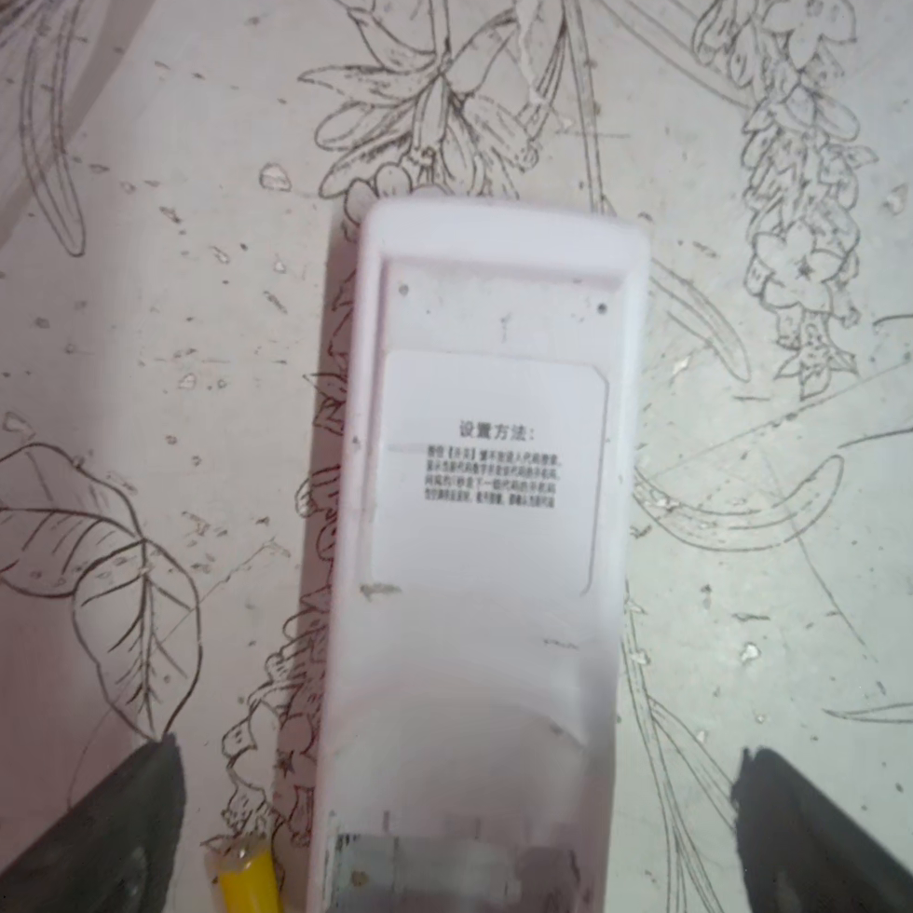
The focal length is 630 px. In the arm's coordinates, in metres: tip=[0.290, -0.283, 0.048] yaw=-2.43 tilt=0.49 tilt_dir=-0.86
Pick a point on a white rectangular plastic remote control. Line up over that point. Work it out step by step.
White rectangular plastic remote control: at (487, 559)
Spot straight below the gripper: (449, 724)
Offset right in the picture ≈ 0.006 m
Offset up in the picture ≈ 0.029 m
Picture right, in the arm's axes = (cos(yaw), sin(yaw)) = (cos(-2.43), sin(-2.43)) = (-0.757, -0.653)
Picture up, in the arm's axes = (-sin(yaw), cos(yaw)) = (0.653, -0.757)
Move = offset right × picture right + offset up × picture up = 0.006 × (-0.757, -0.653) + 0.029 × (0.653, -0.757) = (0.014, -0.026) m
Target = tip + move = (0.290, -0.283) + (0.014, -0.026) = (0.304, -0.309) m
Length of the move = √(0.014² + (-0.026)²) = 0.030 m
Lined up to begin with (within 0.02 m)? 0.030 ≥ 0.02, so no
